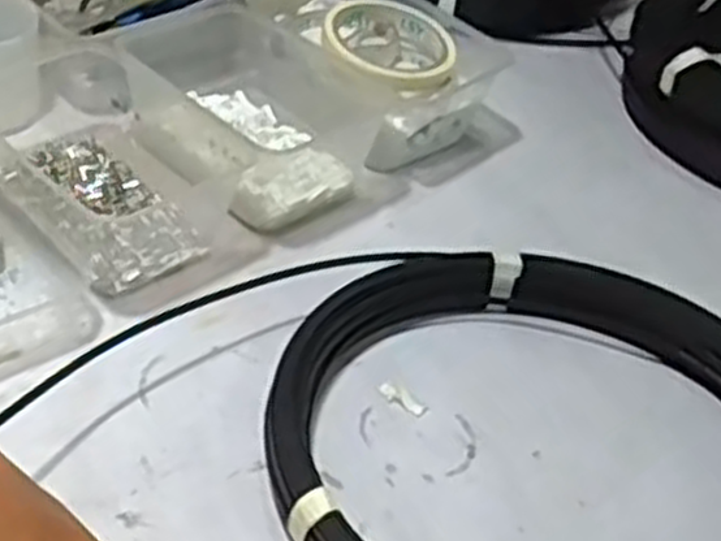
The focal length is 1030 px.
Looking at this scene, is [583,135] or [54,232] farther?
[583,135]

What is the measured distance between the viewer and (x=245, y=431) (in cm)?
52.1

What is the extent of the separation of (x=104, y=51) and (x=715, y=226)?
419mm

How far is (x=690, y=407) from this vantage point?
59.2cm

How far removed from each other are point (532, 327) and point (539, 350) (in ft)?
0.061

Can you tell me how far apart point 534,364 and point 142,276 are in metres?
0.227

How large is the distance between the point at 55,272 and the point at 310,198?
0.555 feet

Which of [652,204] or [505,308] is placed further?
[652,204]

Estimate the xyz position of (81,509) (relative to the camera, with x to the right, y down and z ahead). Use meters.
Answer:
(-0.132, 0.114, 0.475)

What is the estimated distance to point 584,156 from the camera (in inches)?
31.20

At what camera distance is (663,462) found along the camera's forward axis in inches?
21.64

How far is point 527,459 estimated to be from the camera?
542mm

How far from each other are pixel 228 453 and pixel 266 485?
2.9 cm

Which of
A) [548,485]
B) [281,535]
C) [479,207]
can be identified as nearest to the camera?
[281,535]

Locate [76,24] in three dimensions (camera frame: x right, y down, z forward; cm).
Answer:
(-21.5, -18.7, 76.1)

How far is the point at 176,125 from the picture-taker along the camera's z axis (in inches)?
25.84

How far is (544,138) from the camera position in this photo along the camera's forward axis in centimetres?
79.5

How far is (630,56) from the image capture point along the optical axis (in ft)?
2.742

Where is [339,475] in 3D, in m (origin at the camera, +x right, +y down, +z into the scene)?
(-0.012, 0.101, 0.511)

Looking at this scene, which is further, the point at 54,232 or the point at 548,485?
the point at 54,232

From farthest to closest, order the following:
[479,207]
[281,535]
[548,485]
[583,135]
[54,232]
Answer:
[583,135], [479,207], [54,232], [548,485], [281,535]

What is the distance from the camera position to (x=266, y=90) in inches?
30.97

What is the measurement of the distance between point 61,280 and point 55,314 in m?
0.026
